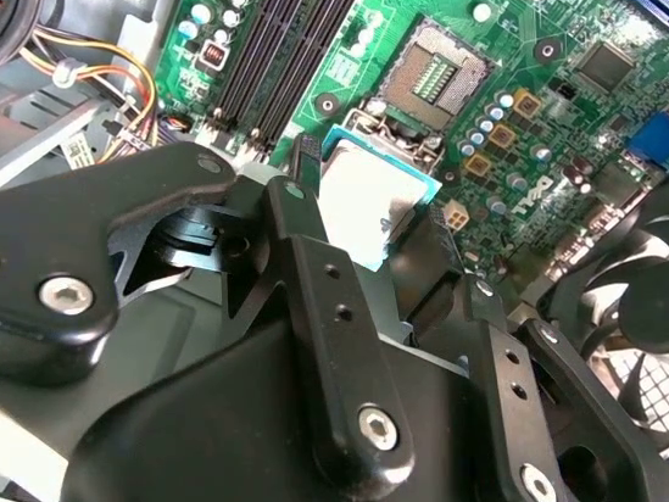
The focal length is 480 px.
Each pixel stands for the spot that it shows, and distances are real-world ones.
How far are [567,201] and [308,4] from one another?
169 mm

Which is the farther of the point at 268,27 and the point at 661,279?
the point at 268,27

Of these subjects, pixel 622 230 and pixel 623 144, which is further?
pixel 623 144

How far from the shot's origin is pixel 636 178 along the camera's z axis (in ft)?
0.792

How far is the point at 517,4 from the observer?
208 millimetres

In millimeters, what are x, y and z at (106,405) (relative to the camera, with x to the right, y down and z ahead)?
(-31, 21, 66)

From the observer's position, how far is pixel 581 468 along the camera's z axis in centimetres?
9.9

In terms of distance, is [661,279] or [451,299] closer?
[451,299]

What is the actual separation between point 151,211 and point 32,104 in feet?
0.685

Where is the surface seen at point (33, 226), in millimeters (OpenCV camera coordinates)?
(-45, -4, 71)

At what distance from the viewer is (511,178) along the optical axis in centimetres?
25.1

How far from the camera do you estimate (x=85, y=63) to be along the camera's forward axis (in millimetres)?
217

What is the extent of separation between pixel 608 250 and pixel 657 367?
59mm

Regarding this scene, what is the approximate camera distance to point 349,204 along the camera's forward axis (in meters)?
0.148

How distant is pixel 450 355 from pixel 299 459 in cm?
5.2

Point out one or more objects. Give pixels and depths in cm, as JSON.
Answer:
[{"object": "socket", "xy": [436, 76], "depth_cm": 22.6}, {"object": "cpu", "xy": [366, 200], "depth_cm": 14.7}, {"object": "black fan", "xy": [658, 316], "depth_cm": 17.5}]

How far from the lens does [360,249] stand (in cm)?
15.6

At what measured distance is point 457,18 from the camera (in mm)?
213
